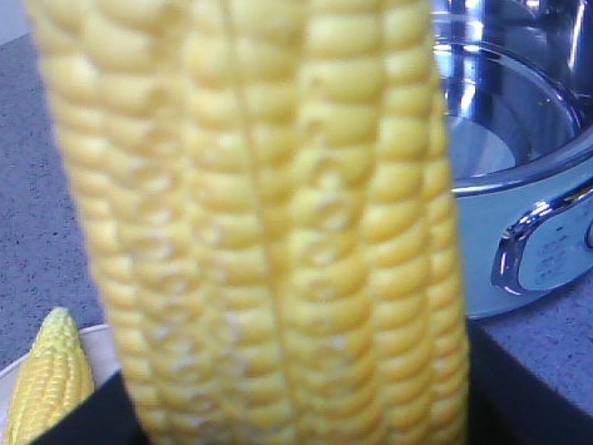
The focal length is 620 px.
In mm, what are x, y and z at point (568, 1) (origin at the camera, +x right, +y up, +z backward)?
(159, 129, -359)

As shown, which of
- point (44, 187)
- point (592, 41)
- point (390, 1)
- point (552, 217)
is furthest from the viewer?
point (44, 187)

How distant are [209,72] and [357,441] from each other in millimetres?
48

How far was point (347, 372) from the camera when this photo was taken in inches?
2.91

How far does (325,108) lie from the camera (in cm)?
6.3

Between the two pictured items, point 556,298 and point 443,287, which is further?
point 556,298

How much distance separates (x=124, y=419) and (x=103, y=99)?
0.134 ft

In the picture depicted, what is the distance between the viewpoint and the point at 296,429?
7.6 cm

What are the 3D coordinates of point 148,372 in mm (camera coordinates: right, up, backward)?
(-18, -19, -78)

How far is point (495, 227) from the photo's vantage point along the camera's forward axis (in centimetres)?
28.0

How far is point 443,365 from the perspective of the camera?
8.0 cm

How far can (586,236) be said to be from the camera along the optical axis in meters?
0.296

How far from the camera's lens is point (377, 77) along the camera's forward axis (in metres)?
0.064

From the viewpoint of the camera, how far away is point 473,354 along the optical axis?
90 millimetres

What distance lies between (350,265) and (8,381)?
1.092ft

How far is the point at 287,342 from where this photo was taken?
0.072 m

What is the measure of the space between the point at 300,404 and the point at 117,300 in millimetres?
25

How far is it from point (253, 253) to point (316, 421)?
0.91 inches

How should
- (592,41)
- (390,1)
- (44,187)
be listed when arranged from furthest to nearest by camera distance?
(44,187) > (592,41) > (390,1)

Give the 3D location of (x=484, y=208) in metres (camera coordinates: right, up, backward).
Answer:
(0.082, 0.006, -0.271)

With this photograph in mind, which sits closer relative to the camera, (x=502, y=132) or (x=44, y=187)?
(x=502, y=132)

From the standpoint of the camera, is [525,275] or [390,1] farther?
[525,275]

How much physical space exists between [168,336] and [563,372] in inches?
12.52
